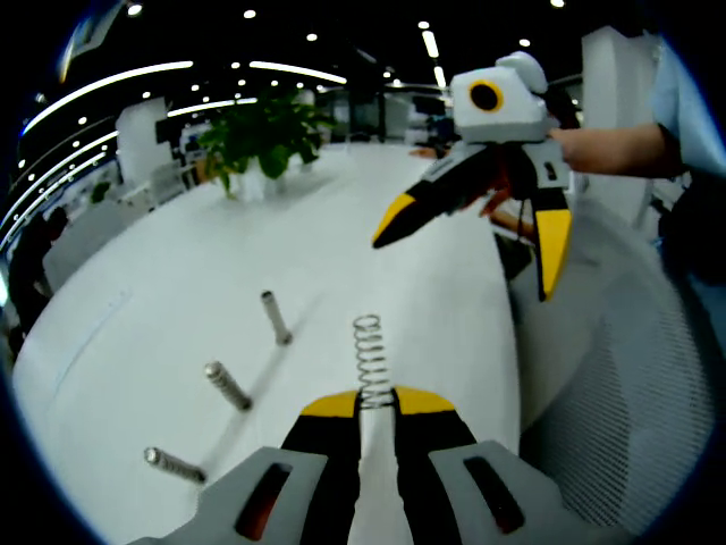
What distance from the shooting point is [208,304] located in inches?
10.03

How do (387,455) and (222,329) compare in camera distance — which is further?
(222,329)

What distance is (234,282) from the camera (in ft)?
0.957

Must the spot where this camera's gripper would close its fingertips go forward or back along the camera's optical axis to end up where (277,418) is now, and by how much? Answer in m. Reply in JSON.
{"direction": "forward", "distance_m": 0.040}

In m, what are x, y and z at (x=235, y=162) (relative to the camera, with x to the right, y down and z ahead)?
(-0.333, -0.286, 0.481)

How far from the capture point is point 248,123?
0.412m

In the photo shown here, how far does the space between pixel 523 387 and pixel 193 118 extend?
6077mm

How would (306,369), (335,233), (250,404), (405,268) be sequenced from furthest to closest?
(335,233), (405,268), (306,369), (250,404)

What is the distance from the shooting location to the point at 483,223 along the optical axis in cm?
43.4

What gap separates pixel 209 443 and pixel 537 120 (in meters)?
0.347

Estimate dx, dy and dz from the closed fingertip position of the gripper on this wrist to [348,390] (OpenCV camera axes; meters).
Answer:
(-0.020, 0.031, 0.063)

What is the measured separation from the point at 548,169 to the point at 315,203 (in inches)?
18.75

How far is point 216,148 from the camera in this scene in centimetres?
47.3

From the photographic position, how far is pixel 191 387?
16.4 centimetres

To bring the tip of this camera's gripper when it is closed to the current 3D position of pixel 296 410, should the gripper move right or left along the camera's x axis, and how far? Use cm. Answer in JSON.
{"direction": "left", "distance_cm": 6.1}

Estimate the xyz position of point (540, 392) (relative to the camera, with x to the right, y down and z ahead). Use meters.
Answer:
(0.155, 0.103, 0.160)

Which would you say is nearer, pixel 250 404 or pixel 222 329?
pixel 250 404

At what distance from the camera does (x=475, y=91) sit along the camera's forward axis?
123mm

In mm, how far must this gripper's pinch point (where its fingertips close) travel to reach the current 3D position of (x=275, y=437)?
100

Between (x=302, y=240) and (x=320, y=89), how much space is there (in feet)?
19.754

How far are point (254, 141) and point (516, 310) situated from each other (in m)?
0.586

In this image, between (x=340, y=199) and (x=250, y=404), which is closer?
(x=250, y=404)

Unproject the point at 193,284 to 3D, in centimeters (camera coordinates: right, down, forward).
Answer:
(-26.2, 0.9, 28.8)

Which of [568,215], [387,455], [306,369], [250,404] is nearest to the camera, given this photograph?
[568,215]

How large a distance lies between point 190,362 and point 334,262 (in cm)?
22.2

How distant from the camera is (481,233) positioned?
0.396m

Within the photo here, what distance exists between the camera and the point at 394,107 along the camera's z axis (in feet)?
13.546
